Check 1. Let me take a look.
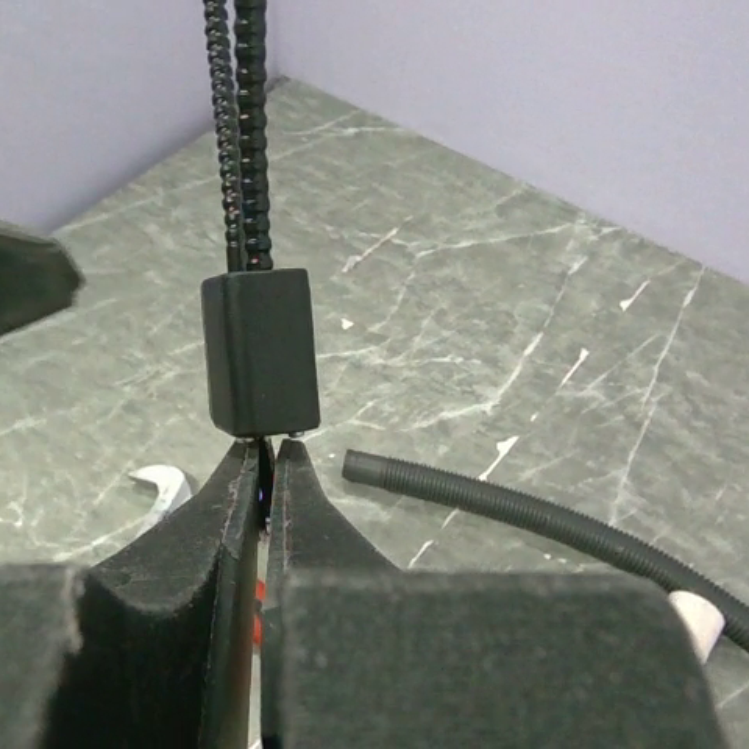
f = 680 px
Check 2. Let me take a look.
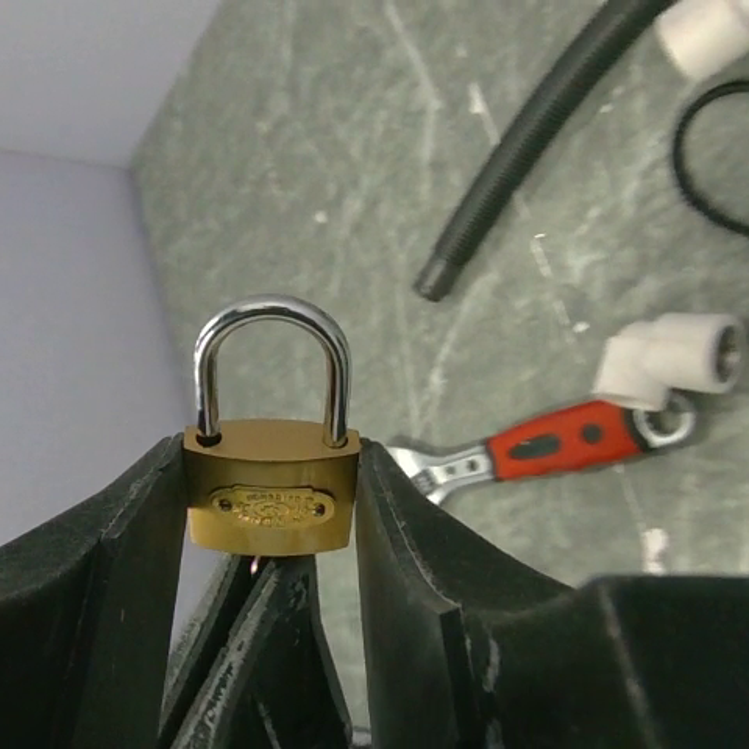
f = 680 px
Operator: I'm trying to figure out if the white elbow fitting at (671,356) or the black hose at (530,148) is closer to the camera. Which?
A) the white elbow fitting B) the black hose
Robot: A
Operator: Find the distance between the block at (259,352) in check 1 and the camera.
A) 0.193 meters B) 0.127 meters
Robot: B
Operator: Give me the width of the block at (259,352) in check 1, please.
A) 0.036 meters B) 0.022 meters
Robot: B
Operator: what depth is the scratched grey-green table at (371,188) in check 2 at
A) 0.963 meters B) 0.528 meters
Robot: B
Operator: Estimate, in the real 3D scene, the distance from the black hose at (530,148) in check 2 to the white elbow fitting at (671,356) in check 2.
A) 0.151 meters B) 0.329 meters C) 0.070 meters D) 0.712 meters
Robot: A
